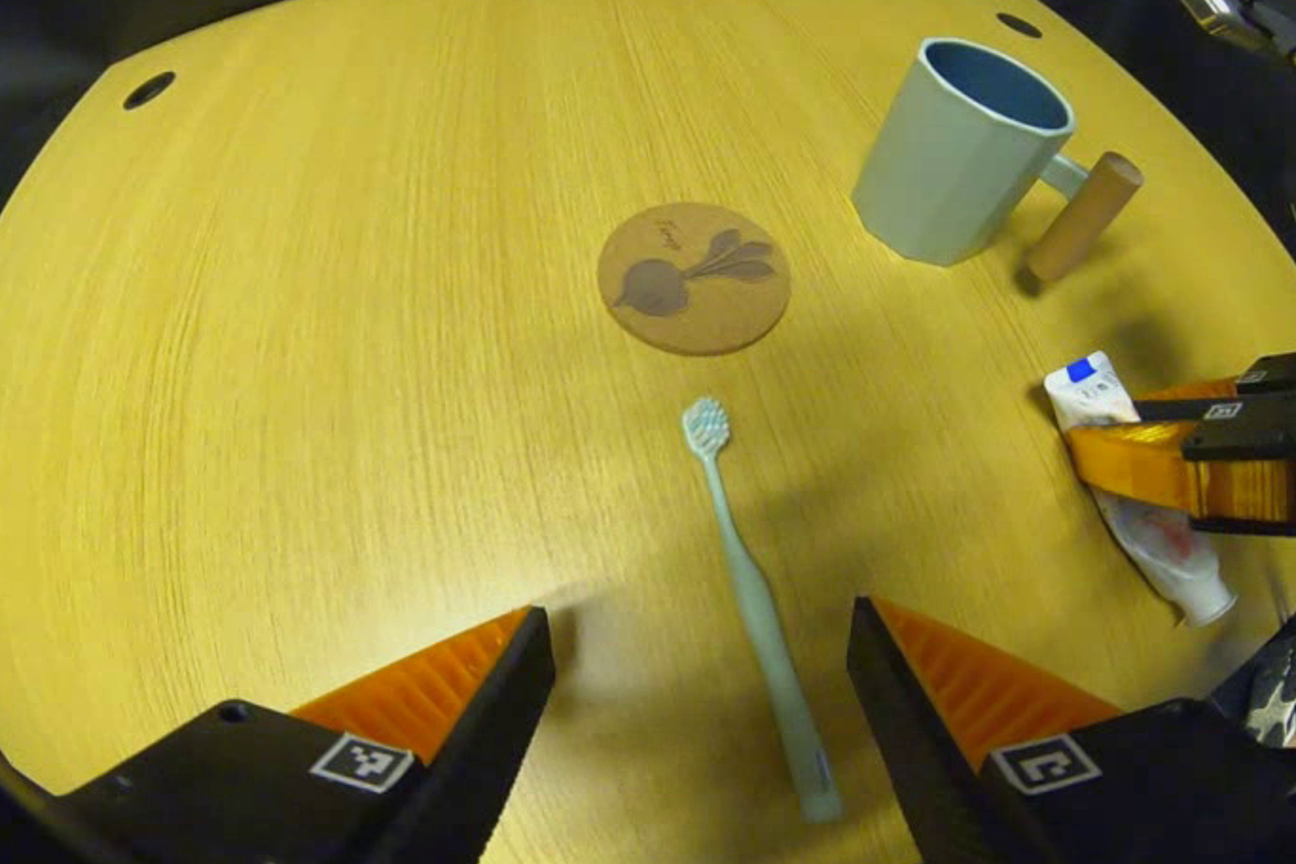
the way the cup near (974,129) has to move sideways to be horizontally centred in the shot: left.
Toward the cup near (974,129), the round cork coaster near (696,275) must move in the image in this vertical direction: up.
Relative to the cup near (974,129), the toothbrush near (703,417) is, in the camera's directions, 104 mm left, 124 mm down and 12 mm forward.
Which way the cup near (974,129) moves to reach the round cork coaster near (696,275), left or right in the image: left.
